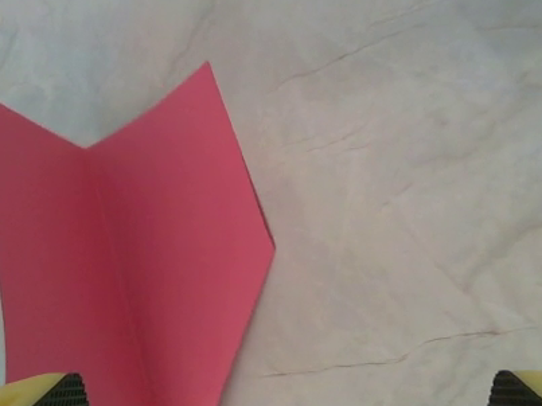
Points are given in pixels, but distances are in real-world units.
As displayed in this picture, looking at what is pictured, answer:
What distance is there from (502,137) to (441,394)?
93 mm

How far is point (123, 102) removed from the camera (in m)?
0.29

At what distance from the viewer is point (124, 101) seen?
0.29 m

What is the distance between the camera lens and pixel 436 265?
0.19m

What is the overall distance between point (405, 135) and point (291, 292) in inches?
3.29

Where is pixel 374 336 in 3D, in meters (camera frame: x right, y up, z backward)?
(0.040, -0.052, -0.205)

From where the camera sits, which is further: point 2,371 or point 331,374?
point 2,371

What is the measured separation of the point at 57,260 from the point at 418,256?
16.9 centimetres

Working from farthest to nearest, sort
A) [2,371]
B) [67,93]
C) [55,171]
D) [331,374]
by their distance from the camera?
[2,371] → [67,93] → [55,171] → [331,374]

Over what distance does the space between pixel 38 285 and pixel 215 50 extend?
13.6 centimetres

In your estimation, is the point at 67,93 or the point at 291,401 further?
the point at 67,93

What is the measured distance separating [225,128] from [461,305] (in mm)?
130

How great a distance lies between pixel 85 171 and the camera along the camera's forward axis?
0.957 ft

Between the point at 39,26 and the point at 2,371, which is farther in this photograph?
the point at 2,371

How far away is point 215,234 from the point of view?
252 millimetres

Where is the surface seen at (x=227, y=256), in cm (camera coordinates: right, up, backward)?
(-2.0, -2.5, -24.8)

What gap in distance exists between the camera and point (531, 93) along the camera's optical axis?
16.6cm

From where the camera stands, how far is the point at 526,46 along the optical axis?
0.17m

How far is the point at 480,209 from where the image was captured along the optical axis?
0.18 m

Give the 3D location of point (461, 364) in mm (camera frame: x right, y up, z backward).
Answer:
(67, -57, -184)

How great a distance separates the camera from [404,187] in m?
0.19

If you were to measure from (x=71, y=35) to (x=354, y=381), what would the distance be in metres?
0.26

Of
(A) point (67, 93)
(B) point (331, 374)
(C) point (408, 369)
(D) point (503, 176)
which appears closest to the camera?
(D) point (503, 176)
